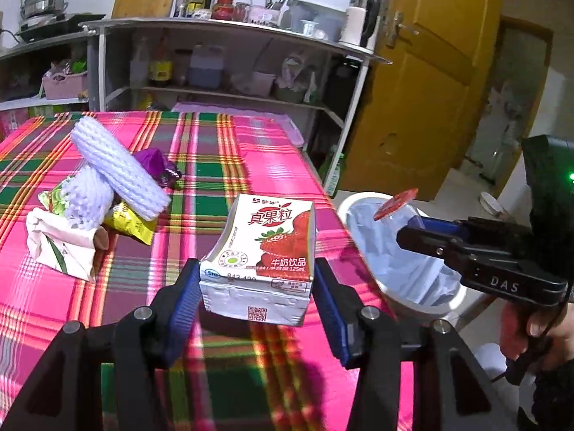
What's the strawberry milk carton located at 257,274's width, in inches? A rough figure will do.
2 in
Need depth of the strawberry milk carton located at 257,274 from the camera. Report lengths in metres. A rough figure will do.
0.11 m
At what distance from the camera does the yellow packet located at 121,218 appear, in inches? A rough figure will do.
8 in
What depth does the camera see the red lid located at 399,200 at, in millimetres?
185 mm
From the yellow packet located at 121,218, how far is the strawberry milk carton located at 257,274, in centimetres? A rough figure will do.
16 cm
